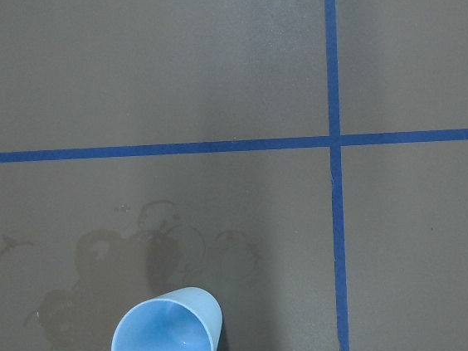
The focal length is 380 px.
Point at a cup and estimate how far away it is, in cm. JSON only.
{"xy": [167, 338], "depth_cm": 35.0}
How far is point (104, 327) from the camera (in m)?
0.366
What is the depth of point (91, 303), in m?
0.367
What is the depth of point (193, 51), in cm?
36.4
